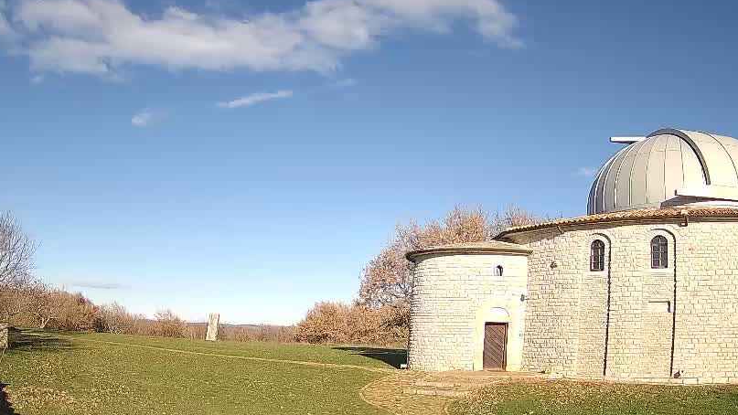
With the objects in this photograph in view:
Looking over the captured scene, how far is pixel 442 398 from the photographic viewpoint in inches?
764

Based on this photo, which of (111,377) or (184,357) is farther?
(184,357)

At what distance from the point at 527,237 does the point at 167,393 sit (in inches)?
592

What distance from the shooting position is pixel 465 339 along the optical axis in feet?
83.8

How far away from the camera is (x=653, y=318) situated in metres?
22.8

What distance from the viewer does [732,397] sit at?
1839 centimetres

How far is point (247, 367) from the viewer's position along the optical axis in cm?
2470

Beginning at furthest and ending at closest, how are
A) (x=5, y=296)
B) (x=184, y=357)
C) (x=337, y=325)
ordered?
(x=337, y=325) > (x=5, y=296) > (x=184, y=357)

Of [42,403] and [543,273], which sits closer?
[42,403]

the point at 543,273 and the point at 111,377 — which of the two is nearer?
the point at 111,377

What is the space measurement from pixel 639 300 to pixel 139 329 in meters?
40.1

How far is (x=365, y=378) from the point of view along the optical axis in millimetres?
23090

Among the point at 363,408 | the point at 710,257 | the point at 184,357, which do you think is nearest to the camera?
the point at 363,408

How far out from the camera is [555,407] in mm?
17440

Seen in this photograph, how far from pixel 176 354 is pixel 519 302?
14.5 meters

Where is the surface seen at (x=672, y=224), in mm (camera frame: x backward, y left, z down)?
(-22972, -10128, 587)

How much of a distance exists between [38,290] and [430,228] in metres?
26.9

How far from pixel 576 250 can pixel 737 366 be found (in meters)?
6.28

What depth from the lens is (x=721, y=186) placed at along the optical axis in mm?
24689

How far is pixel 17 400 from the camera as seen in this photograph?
1392 cm

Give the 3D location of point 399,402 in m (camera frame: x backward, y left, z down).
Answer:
(-18.37, -0.82, 5.30)

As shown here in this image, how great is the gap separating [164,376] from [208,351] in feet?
39.9

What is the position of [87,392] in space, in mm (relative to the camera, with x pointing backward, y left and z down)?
(-15808, 6579, 4335)
